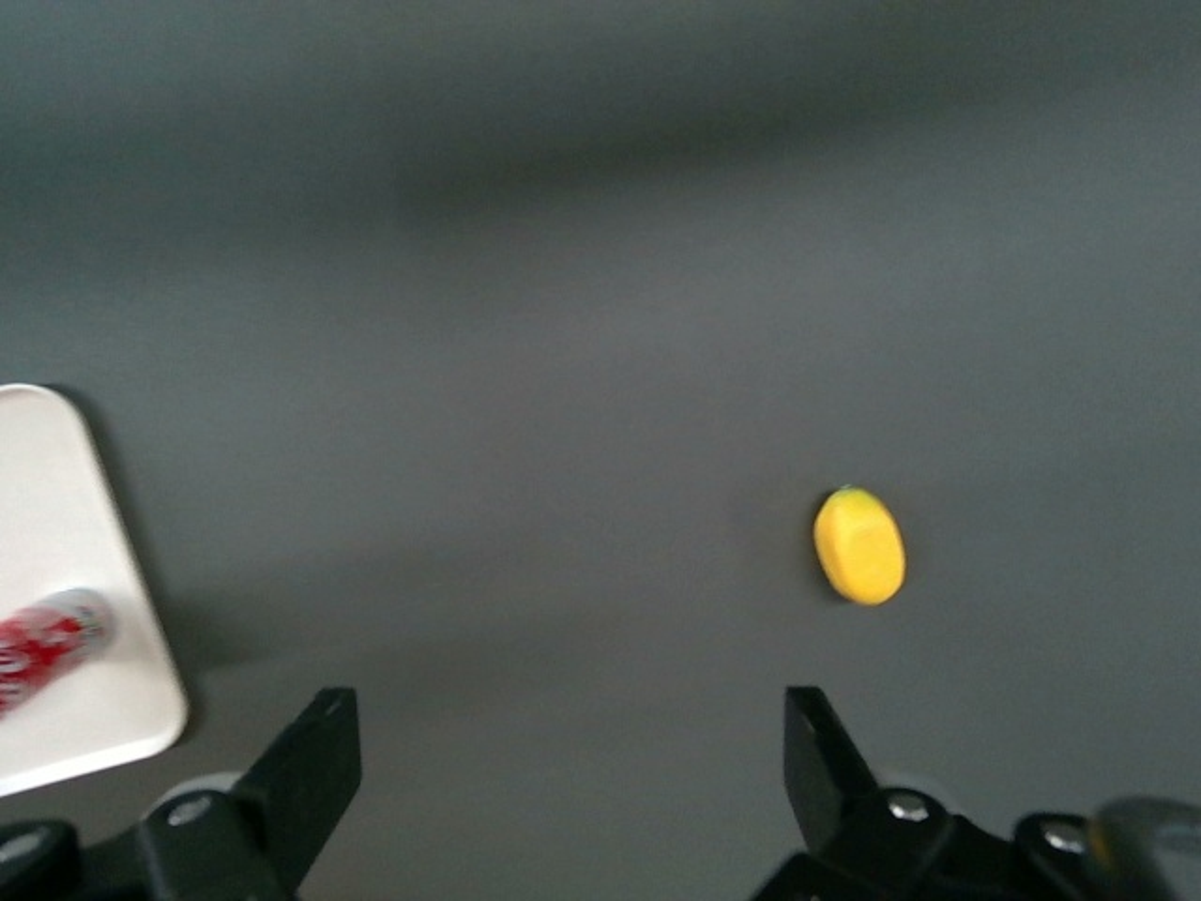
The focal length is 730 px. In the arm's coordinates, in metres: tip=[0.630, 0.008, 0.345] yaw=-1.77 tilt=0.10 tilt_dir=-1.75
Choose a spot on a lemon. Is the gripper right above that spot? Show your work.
Lemon: pixel (858, 547)
Going straight down, the gripper lands at: (549, 467)
Error right in the image ≈ 0.203 m
Error up in the image ≈ -0.056 m
Image right, in the arm's axes = (cos(yaw), sin(yaw)) = (cos(-1.77), sin(-1.77)) = (-0.198, -0.980)
Image up, in the arm's axes = (-sin(yaw), cos(yaw)) = (0.980, -0.198)
Move = error right × image right + error up × image up = 0.203 × (-0.198, -0.980) + (-0.056) × (0.980, -0.198) = (-0.095, -0.188) m
Target = tip + move = (0.630, 0.008) + (-0.095, -0.188) = (0.535, -0.180) m
Distance to move = √((-0.095)² + (-0.188)²) = 0.211 m
Lined up (within 0.02 m)? 0.211 ≥ 0.02, so no
